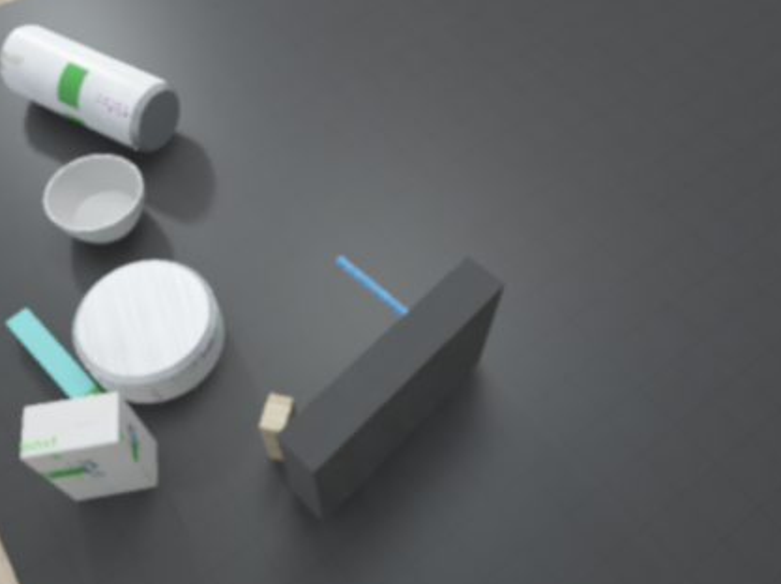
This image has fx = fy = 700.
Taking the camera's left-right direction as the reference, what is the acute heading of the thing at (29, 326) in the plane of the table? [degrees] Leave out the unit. 43
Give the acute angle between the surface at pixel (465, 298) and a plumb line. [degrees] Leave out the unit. 90
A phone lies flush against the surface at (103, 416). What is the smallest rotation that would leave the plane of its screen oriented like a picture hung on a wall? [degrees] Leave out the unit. 90
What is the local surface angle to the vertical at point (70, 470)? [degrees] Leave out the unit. 0
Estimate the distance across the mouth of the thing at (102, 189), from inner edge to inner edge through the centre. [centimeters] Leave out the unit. 6.3
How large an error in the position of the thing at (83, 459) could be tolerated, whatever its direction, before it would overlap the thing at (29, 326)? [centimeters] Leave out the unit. 1.0
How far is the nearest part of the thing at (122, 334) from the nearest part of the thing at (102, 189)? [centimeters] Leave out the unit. 3.8
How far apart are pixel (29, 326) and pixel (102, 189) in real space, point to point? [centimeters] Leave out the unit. 12.1
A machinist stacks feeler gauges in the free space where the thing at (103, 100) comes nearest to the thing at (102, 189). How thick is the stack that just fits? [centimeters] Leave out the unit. 1.9
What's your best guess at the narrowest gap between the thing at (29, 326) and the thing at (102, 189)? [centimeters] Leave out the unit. 5.7
